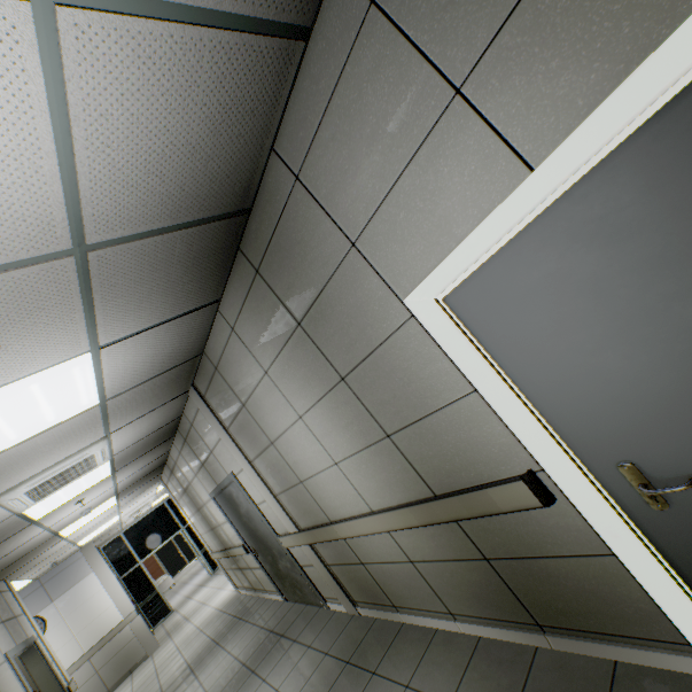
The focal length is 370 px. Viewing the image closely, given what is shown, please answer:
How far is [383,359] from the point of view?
217 centimetres

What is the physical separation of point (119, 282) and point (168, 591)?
22585 millimetres

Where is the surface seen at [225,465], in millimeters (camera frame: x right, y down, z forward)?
(-1677, 1661, 5119)

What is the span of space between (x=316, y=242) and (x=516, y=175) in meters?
1.12

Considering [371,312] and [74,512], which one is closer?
[371,312]

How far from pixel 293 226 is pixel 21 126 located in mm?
1244

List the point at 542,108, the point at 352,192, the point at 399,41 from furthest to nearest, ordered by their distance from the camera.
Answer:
1. the point at 352,192
2. the point at 399,41
3. the point at 542,108

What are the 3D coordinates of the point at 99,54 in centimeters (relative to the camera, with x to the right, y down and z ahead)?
(-76, -90, 114)

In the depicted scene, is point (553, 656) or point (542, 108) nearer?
point (542, 108)

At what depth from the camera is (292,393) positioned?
304 centimetres

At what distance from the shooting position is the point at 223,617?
25.7 feet

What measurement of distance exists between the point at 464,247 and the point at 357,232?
0.59m

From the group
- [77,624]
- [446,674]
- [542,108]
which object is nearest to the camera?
[542,108]

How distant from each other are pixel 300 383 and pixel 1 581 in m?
7.82

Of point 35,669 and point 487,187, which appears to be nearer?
point 487,187

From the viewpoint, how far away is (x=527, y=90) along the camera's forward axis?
1.19 m

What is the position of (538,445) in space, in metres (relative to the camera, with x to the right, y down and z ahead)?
(0.90, 0.46, 1.71)

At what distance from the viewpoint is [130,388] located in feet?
11.2

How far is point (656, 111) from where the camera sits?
1.02 m

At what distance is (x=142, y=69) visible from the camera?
1251 millimetres

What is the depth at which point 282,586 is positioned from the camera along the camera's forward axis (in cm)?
588

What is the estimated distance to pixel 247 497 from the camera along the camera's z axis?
501 centimetres

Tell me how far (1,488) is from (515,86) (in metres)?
4.72
